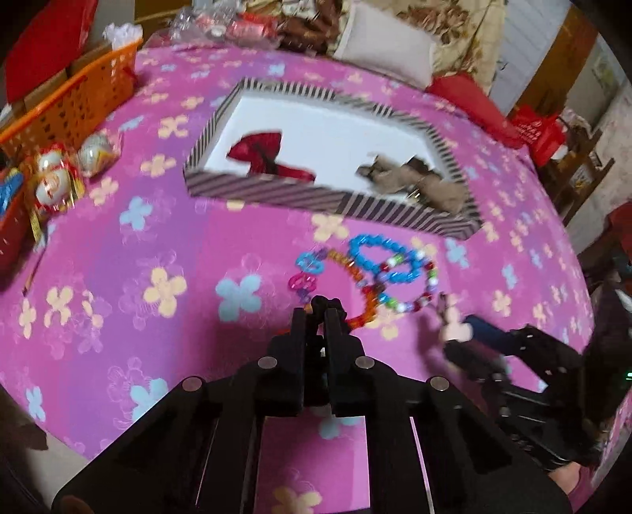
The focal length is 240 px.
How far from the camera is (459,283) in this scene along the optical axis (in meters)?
0.234

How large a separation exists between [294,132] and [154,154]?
0.182m

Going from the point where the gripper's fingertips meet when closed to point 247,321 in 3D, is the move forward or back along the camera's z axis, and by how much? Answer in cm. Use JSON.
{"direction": "forward", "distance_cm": 4.1}

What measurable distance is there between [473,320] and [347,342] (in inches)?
5.59

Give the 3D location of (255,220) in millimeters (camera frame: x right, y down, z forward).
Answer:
(-52, -35, 215)

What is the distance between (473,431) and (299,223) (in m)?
0.205

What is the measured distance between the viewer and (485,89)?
2.345ft

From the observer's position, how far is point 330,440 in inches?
5.50

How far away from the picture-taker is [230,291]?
0.586 feet

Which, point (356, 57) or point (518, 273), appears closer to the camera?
point (518, 273)

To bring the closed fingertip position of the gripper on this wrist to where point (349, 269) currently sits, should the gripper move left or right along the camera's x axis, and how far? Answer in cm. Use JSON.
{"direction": "right", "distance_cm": 3.2}

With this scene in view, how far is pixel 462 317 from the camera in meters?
0.214

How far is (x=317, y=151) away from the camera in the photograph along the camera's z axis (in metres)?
0.279

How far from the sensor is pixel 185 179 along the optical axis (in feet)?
0.620

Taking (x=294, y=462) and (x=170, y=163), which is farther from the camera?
(x=170, y=163)

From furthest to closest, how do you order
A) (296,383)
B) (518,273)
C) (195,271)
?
(518,273) → (195,271) → (296,383)

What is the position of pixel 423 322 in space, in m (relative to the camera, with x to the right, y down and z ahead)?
(0.101, 0.058, 0.202)

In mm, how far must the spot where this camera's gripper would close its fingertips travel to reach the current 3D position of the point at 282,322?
53

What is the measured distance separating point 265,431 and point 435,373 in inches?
5.94

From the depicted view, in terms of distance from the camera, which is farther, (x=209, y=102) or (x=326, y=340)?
(x=209, y=102)

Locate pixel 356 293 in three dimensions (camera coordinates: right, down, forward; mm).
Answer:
(37, 29, 201)

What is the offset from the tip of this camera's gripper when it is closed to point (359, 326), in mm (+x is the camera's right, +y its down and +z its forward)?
(38, 20, 57)

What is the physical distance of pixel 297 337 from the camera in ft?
0.311

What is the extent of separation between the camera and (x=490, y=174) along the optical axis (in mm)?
409

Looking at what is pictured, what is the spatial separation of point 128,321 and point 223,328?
8.0 cm

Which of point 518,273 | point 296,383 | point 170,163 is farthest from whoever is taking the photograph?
point 518,273

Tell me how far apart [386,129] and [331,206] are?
0.235 metres
